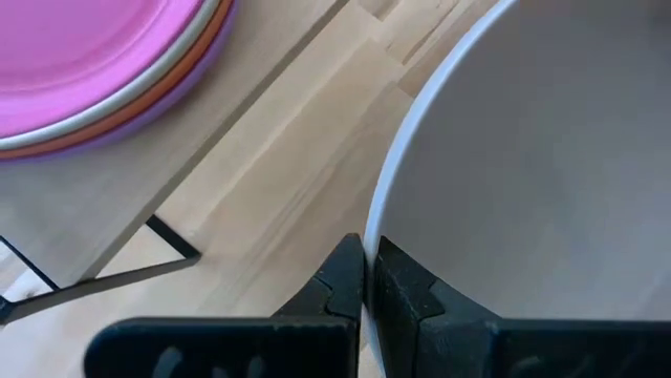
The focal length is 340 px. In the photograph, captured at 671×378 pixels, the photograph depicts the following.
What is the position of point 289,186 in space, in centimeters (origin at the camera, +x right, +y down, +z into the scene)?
(-4.4, -0.5, 31.0)

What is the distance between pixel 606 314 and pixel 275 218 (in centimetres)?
23.7

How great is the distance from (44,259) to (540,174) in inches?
8.31

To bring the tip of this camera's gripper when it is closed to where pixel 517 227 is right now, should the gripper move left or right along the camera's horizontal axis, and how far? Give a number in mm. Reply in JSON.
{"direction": "right", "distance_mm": 58}

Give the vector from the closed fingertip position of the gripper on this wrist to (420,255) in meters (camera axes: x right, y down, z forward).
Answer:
(0.017, 0.002, 0.003)

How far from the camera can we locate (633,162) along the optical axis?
0.131 meters

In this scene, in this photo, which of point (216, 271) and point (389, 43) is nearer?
point (216, 271)

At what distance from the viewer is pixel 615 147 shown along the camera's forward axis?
12.7 cm

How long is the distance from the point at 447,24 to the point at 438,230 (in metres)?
0.303

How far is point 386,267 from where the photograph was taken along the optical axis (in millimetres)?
81

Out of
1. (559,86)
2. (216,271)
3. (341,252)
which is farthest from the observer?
(216,271)

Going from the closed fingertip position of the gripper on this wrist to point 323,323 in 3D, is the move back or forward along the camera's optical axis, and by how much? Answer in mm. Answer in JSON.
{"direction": "back", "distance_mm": 74}

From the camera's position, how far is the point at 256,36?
17.2cm

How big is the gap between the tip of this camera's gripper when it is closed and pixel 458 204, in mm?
35

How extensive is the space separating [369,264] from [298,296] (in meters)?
0.029

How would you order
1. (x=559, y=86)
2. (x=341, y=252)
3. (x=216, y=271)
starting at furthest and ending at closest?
(x=216, y=271) > (x=559, y=86) > (x=341, y=252)

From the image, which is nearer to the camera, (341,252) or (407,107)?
(341,252)

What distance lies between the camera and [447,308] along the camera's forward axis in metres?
0.062

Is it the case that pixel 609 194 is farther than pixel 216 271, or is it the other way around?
pixel 216 271

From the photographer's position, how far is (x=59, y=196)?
6.08 inches

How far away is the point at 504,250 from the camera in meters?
0.128

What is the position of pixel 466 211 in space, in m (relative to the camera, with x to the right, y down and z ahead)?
(0.044, 0.007, 0.118)

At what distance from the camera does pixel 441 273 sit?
0.387 ft

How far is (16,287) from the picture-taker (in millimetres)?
285

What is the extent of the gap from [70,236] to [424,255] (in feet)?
0.508

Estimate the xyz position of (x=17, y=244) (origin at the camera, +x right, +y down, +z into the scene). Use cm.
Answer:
(-14.4, 2.3, 15.1)

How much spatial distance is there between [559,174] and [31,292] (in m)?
0.388
